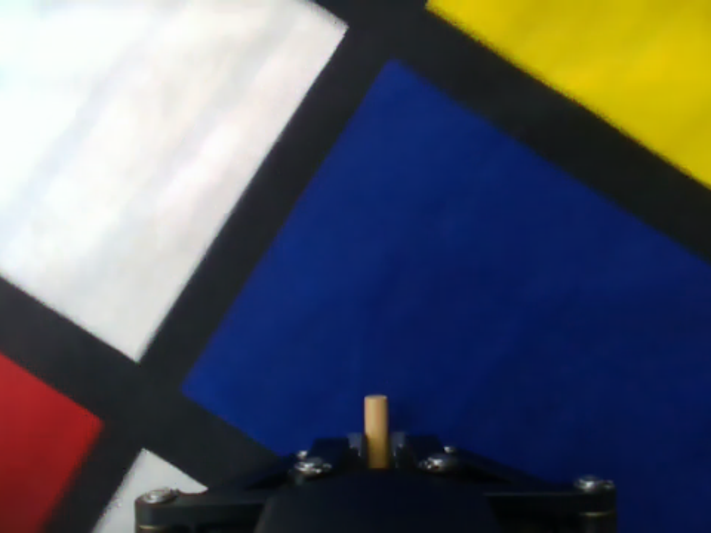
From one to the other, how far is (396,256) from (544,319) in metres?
0.06

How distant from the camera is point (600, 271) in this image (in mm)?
263

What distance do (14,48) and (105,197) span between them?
70mm

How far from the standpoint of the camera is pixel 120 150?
274 millimetres

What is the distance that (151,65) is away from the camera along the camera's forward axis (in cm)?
27.3

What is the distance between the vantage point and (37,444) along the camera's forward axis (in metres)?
0.27

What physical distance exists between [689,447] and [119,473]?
0.741ft

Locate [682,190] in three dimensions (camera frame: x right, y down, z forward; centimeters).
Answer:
(13.0, -3.0, 26.1)

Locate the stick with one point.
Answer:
(376, 430)

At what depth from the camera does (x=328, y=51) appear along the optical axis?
26.9cm

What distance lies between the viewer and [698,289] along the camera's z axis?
0.855ft

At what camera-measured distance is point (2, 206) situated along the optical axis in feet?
0.91

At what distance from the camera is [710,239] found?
0.855 feet

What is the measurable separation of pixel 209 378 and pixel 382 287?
7.8 cm

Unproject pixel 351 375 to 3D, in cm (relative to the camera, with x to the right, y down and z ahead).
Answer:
(-0.1, 4.3, 26.8)
